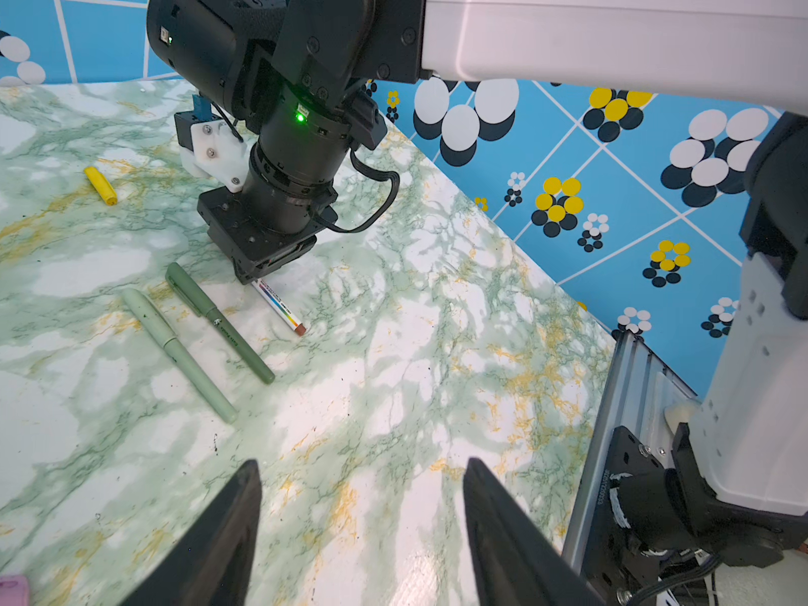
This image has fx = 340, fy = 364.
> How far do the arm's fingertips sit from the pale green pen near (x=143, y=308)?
260 millimetres
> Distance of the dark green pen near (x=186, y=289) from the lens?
305 millimetres
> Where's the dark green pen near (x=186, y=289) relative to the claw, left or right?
left
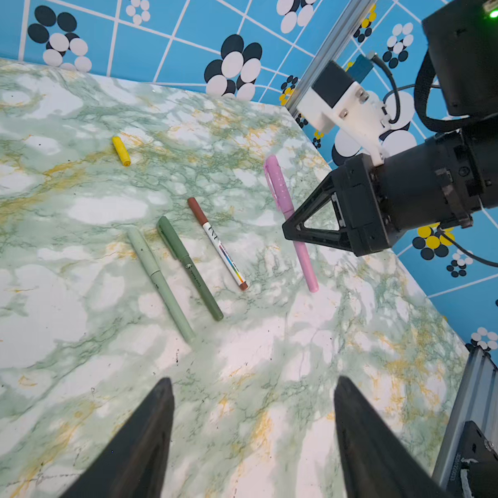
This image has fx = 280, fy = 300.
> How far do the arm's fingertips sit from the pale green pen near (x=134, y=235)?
260 millimetres
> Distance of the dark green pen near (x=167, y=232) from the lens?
339 millimetres
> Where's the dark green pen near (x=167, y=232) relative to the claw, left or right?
left
